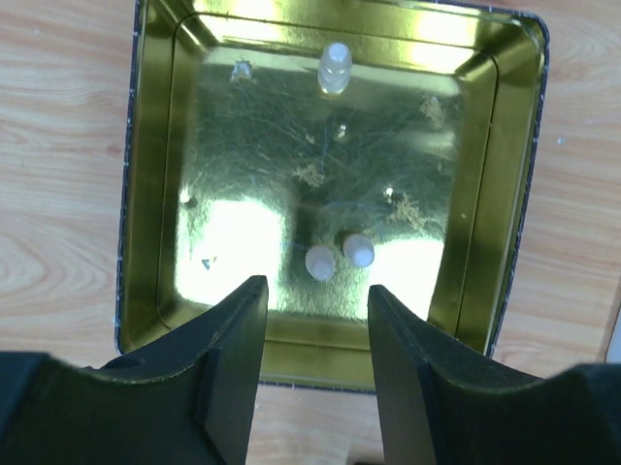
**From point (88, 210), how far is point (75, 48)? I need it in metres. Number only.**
0.08

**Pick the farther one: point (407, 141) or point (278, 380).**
point (407, 141)

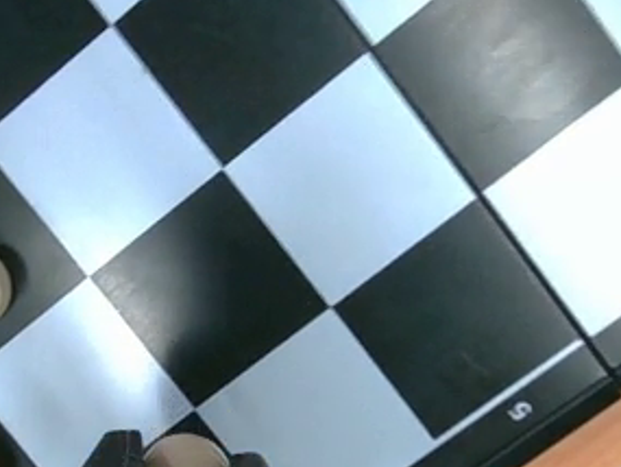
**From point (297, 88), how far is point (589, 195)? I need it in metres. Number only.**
0.05

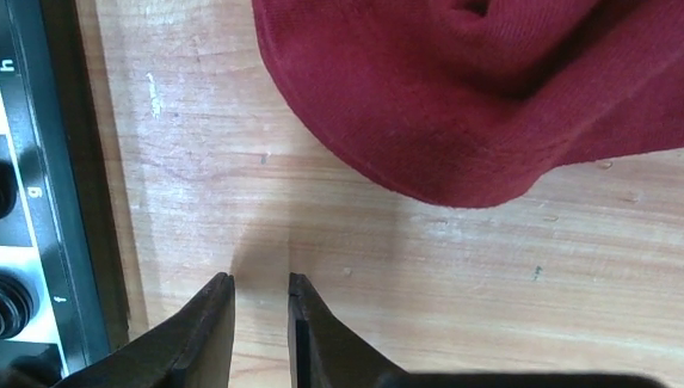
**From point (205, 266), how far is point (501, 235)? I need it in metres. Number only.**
0.08

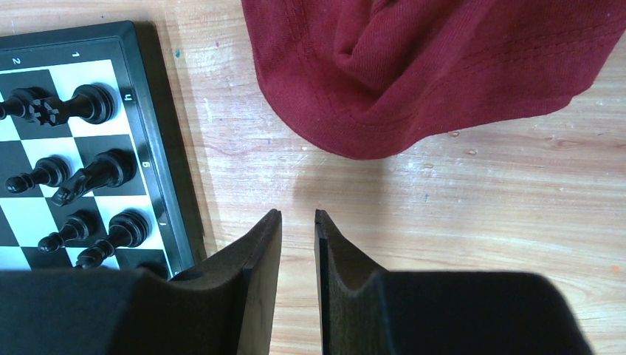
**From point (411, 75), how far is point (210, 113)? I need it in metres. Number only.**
0.10

